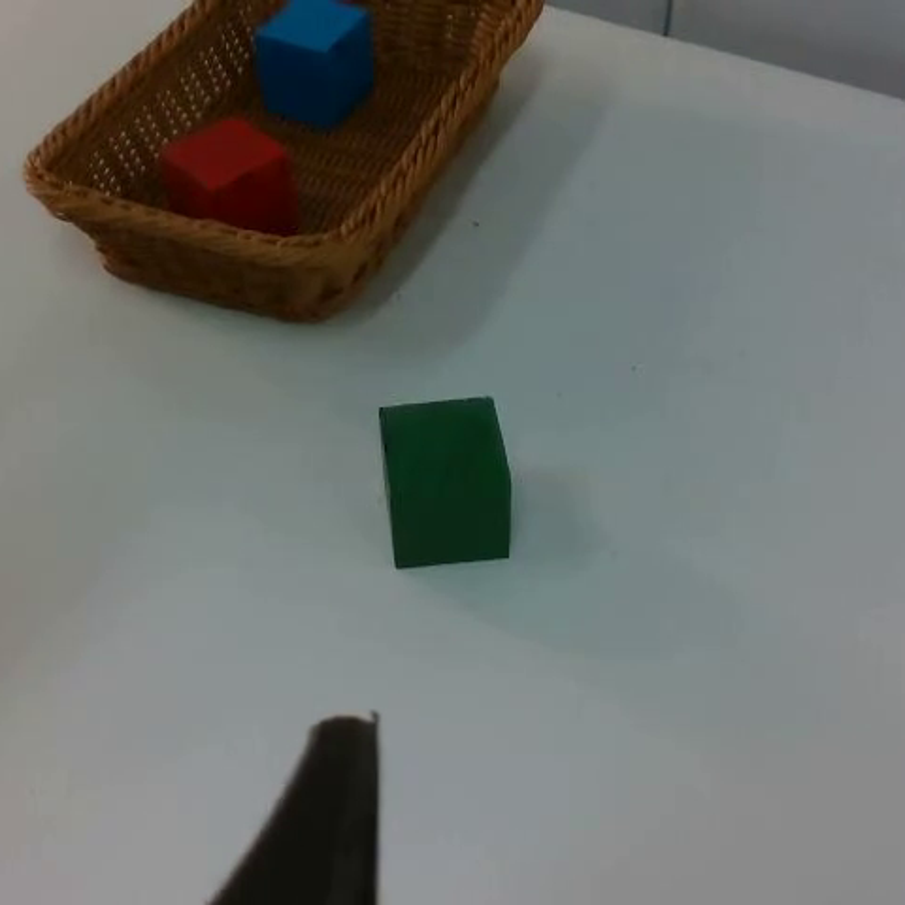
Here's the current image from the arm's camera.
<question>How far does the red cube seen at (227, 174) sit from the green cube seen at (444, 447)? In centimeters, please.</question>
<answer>It's about 20.3cm.</answer>
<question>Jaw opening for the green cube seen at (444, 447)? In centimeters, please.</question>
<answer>Close to 4.9cm.</answer>
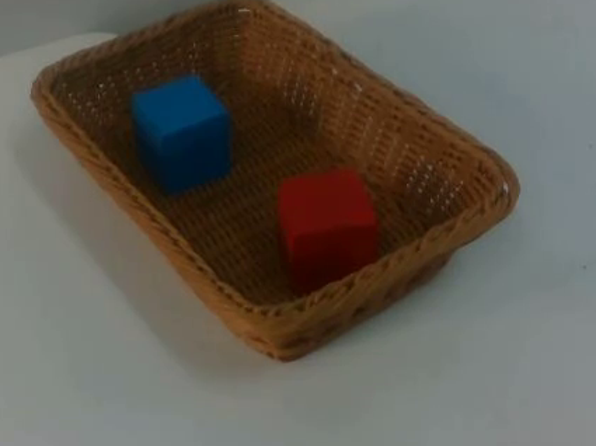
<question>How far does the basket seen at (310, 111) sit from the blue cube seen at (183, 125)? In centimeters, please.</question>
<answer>It's about 11.1cm.</answer>
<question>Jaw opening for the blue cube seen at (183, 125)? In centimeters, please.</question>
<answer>Close to 6.7cm.</answer>
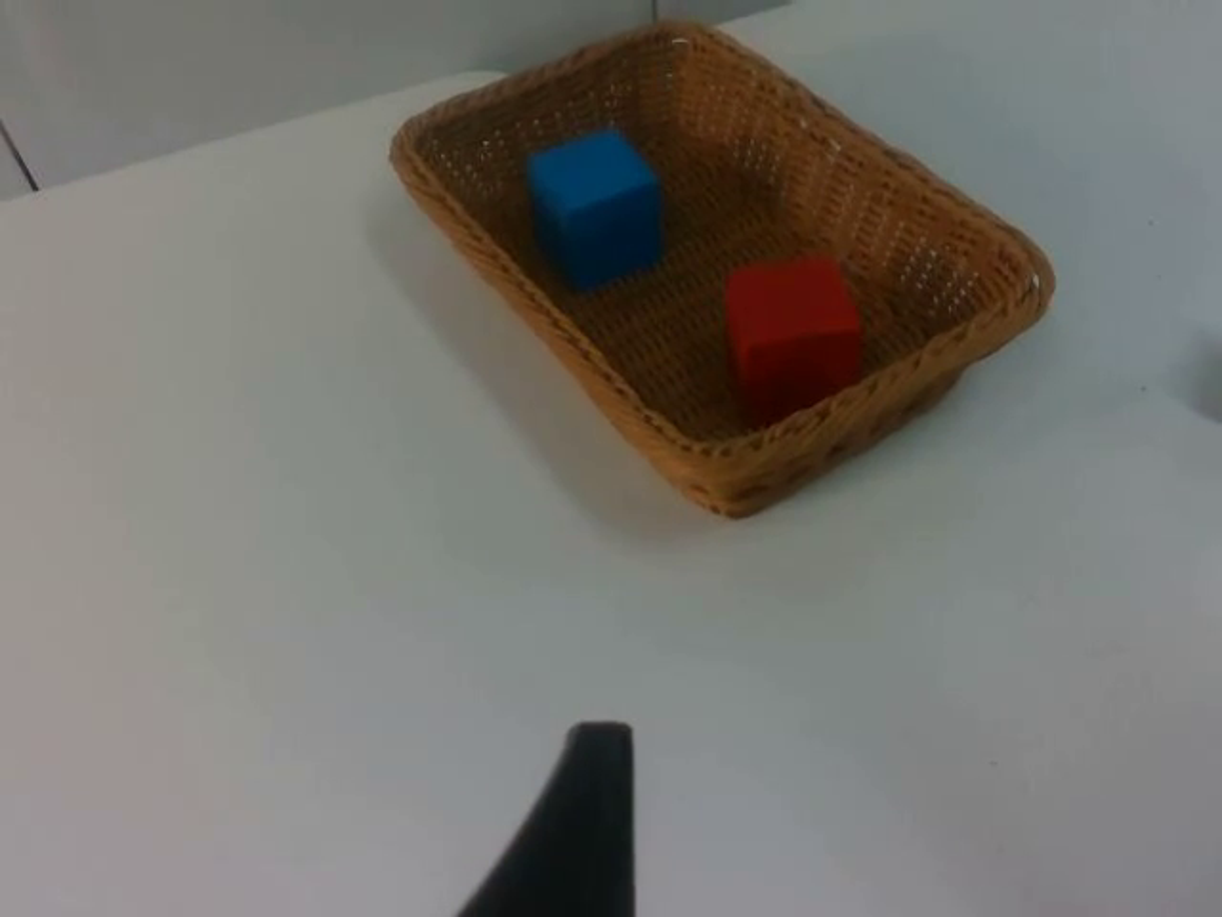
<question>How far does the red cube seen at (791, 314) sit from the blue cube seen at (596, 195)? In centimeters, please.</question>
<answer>It's about 12.3cm.</answer>
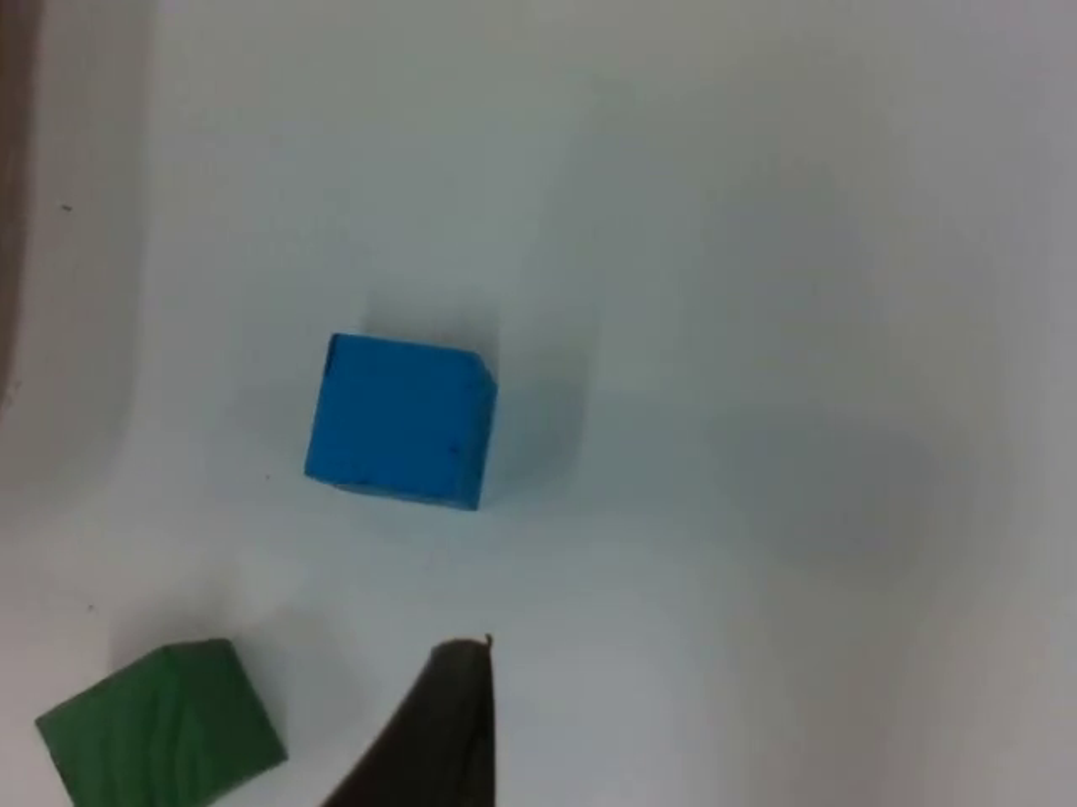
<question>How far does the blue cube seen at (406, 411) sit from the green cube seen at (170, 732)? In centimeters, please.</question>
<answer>It's about 12.4cm.</answer>
